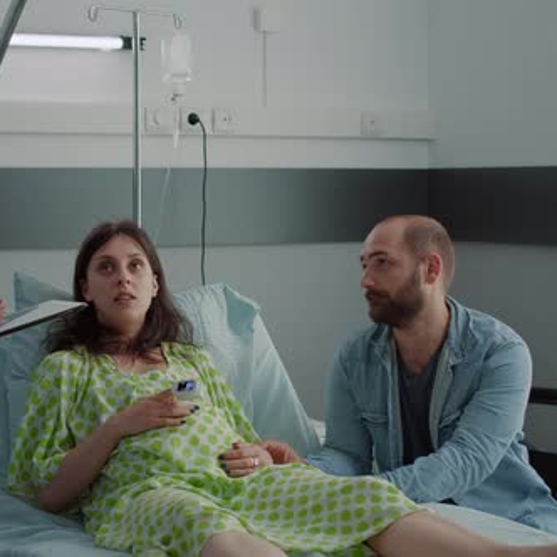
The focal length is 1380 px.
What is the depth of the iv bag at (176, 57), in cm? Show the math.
Endpoints: (177, 31), (177, 83)
Physical span ≈ 14.5 cm
Apparent span = 83 − 31 = 52 px
Depth = focal length × physical span / apparent span = 1380 × 14.5 / 52 = 384.8 cm
